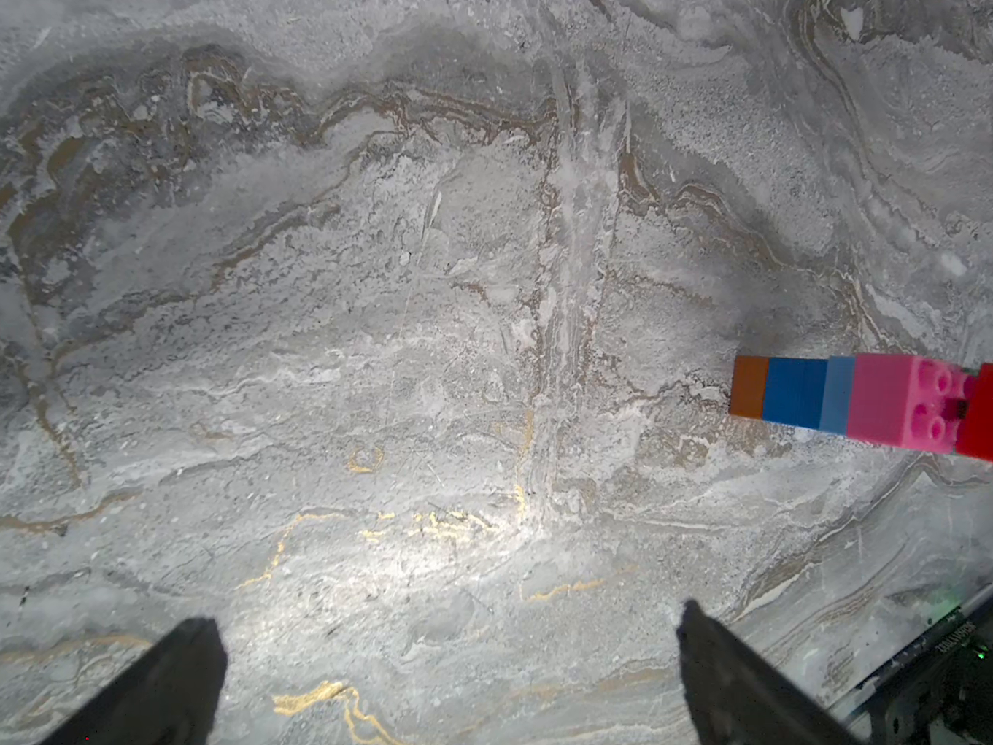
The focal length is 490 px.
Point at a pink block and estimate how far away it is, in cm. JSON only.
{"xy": [908, 392], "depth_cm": 17.4}
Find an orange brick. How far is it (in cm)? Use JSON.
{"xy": [751, 368], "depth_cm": 26.3}
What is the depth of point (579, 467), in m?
0.238
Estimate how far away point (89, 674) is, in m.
0.167
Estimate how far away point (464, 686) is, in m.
0.221
